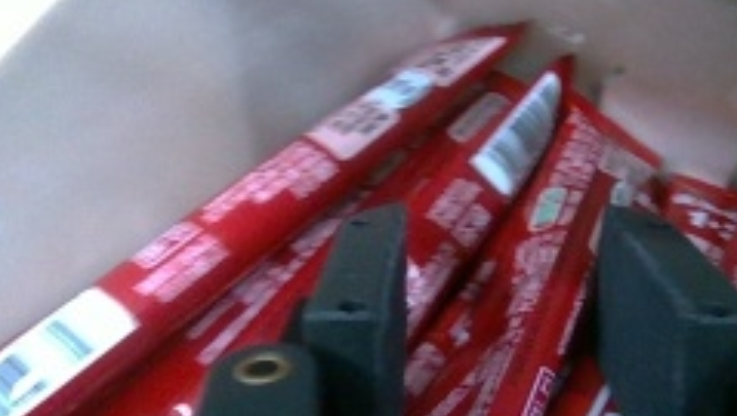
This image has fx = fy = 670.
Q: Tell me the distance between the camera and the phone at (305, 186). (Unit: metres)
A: not in frame
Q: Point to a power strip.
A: not visible
